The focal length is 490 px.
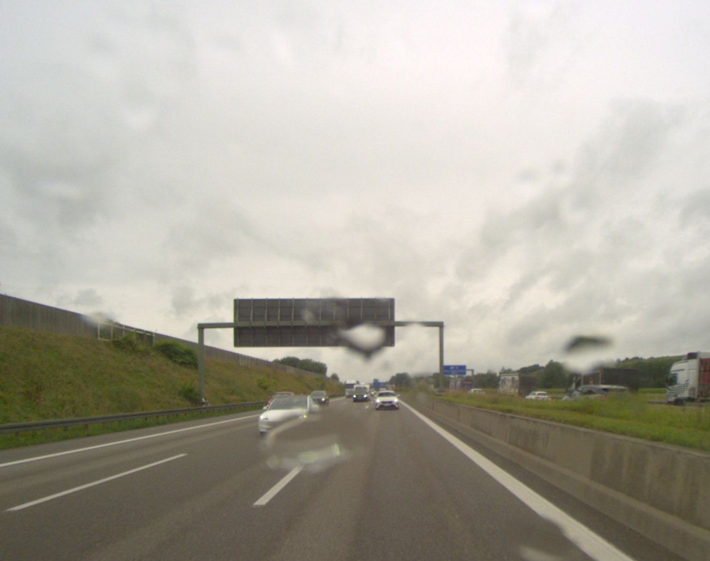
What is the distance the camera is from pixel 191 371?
50.6 metres

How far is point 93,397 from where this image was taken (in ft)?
96.1

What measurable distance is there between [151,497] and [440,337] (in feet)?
119

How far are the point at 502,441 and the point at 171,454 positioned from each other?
8.90 m

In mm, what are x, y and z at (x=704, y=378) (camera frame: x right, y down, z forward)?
(18596, 5029, 24540)

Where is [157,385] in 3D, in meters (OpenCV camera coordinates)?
(-15.67, 8.42, 39.36)

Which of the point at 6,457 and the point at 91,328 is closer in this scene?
the point at 6,457

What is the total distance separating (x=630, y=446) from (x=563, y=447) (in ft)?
5.12

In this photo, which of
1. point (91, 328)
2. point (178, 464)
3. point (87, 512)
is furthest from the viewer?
point (91, 328)

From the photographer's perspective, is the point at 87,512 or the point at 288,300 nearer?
the point at 87,512

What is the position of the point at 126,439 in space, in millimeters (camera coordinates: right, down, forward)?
(-8749, 6088, 18563)

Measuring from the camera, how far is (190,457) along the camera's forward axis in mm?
12911

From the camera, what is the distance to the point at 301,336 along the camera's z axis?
43821mm

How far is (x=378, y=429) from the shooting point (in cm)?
1918

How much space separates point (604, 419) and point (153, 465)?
33.3ft

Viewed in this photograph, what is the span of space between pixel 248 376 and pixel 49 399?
46939mm

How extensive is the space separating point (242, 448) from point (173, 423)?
15.1 meters

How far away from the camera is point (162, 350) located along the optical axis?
5276 cm

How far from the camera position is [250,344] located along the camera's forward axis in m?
43.9

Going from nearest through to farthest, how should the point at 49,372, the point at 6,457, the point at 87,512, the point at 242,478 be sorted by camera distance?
the point at 87,512 → the point at 242,478 → the point at 6,457 → the point at 49,372

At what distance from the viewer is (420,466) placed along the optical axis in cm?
984

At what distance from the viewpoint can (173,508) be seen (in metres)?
6.95

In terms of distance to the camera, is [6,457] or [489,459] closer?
[489,459]
